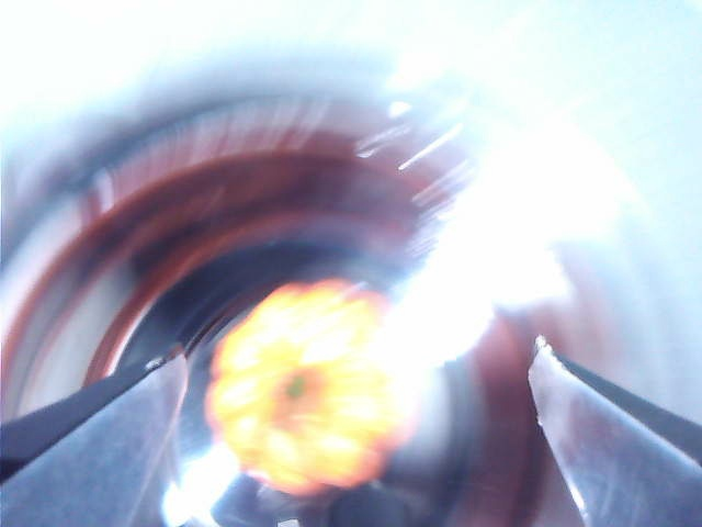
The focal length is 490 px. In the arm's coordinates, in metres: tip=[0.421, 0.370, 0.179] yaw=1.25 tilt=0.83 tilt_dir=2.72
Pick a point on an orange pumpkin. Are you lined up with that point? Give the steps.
Orange pumpkin: at (295, 401)
Where the gripper would land if lowered vertically: (341, 395)
Offset right in the image ~ -0.017 m
Offset up in the image ~ -0.003 m
Image right, in the arm's axes = (cos(yaw), sin(yaw)) = (cos(1.25), sin(1.25)) = (0.315, 0.949)
Image up, in the arm's axes = (-sin(yaw), cos(yaw)) = (-0.949, 0.315)
Move = offset right * image right + offset up * image up = -0.017 * (0.315, 0.949) + (-0.003) * (-0.949, 0.315) = (-0.003, -0.017) m
New position = tip + move = (0.421, 0.370) + (-0.003, -0.017) = (0.418, 0.353) m
Length of the move = sqrt((-0.003)**2 + (-0.017)**2) = 0.017 m
Lined up (within 0.02 m)? 0.017 < 0.02, so yes
